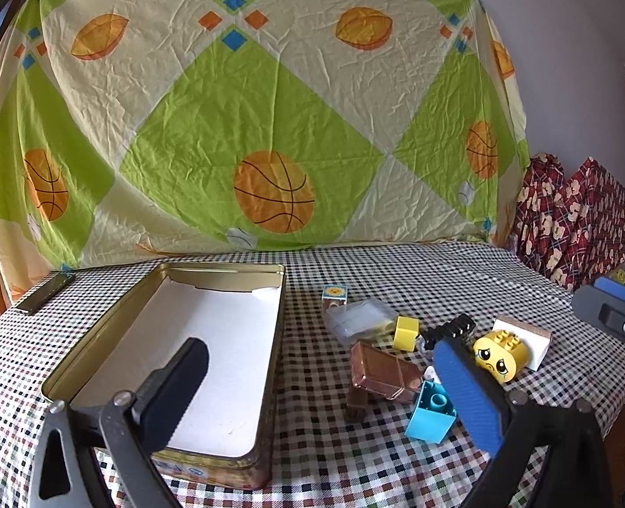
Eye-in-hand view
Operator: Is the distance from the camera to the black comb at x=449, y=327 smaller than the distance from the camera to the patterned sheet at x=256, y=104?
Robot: Yes.
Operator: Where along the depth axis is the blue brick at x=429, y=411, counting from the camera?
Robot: Around 6.1 inches.
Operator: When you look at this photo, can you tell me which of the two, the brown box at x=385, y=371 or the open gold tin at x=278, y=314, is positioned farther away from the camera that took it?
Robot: The open gold tin.
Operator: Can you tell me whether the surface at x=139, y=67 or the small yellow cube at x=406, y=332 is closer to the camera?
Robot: The small yellow cube at x=406, y=332.
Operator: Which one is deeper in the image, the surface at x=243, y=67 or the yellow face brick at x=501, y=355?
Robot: The surface at x=243, y=67.
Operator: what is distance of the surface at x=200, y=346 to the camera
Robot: Around 3.8 inches.
